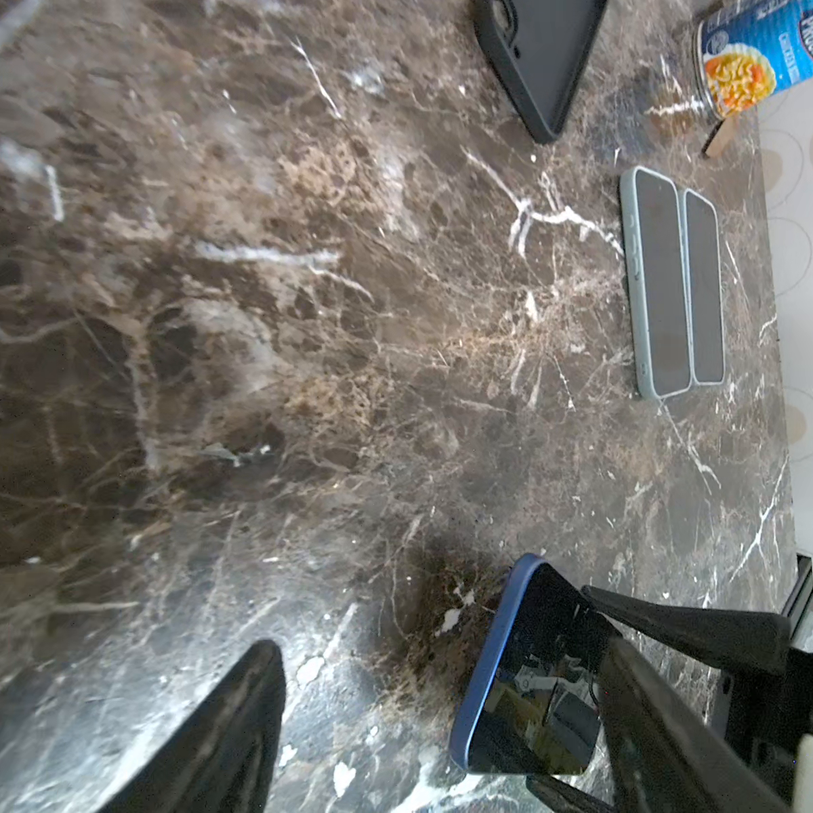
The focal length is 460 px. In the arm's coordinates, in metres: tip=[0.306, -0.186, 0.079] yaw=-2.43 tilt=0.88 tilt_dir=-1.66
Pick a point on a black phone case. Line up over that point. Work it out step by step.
Black phone case: pixel (535, 55)
Going straight down, the gripper lands at: (290, 594)
Offset right in the image ≈ 0.125 m
Offset up in the image ≈ 0.242 m
Image right, in the arm's axes = (cos(yaw), sin(yaw)) = (cos(-2.43), sin(-2.43)) = (-0.757, -0.653)
Image up, in the arm's axes = (-sin(yaw), cos(yaw)) = (0.653, -0.757)
Move = offset right × image right + offset up × image up = 0.125 × (-0.757, -0.653) + 0.242 × (0.653, -0.757) = (0.063, -0.265) m
Goal = tip + move = (0.306, -0.186) + (0.063, -0.265) = (0.369, -0.451) m
Distance to move = √(0.063² + (-0.265)²) = 0.272 m
Already lined up (within 0.02 m)? 0.272 ≥ 0.02, so no
